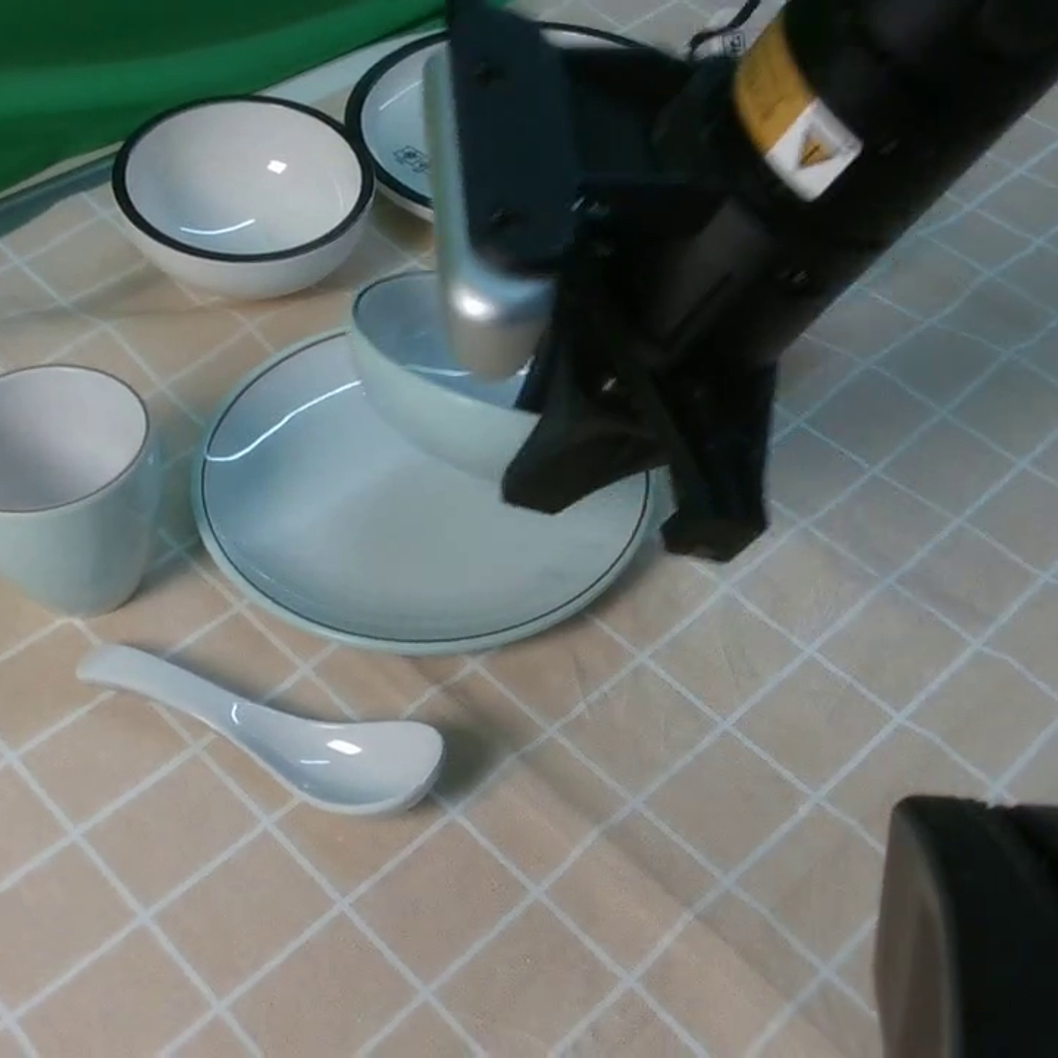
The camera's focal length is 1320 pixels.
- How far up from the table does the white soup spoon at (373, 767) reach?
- 1.9 cm
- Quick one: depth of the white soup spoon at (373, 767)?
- 44.4 cm
